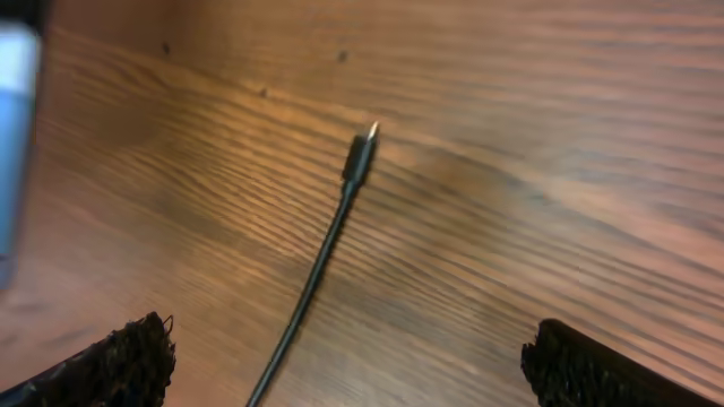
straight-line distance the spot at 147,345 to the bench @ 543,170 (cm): 14.2
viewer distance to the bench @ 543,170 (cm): 14.3
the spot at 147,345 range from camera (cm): 8.2
